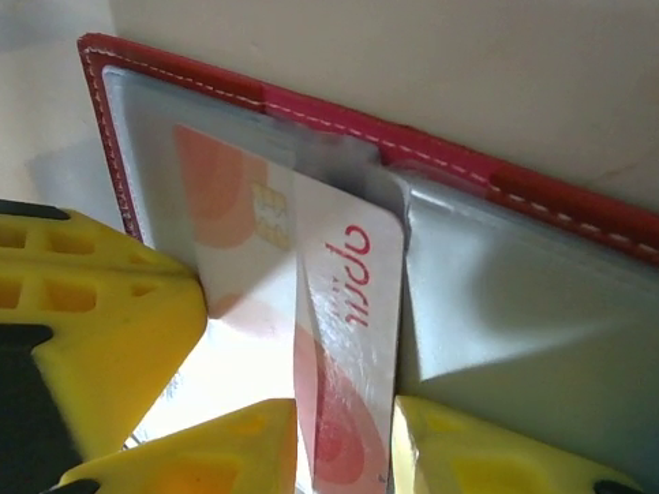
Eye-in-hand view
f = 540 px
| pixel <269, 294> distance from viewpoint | 104 millimetres. |
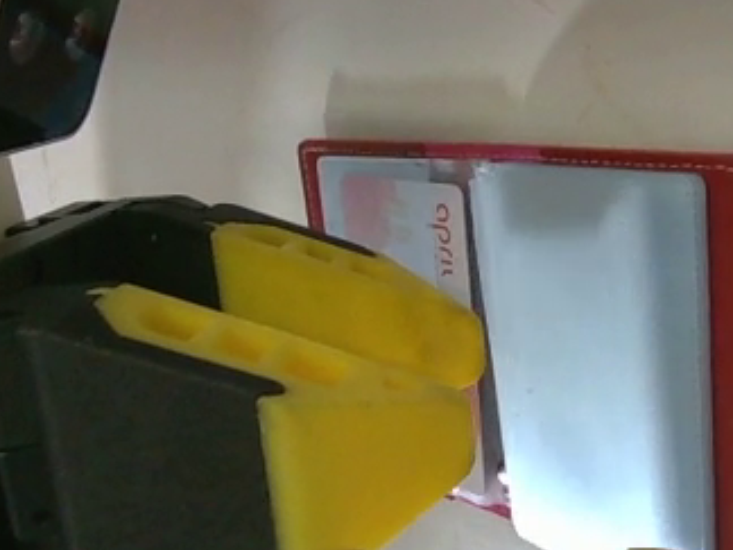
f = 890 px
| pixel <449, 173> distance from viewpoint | 226 millimetres. |
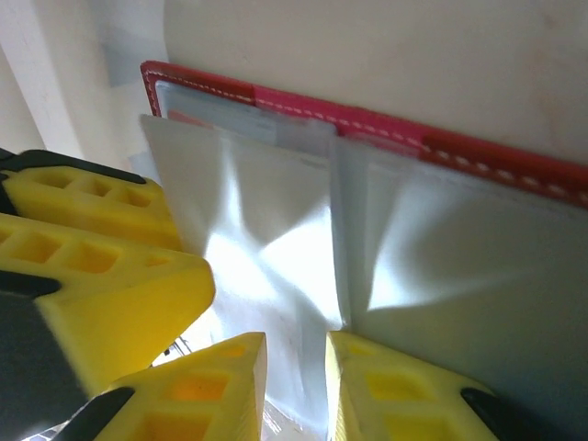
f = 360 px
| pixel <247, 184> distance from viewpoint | 86 millimetres. |
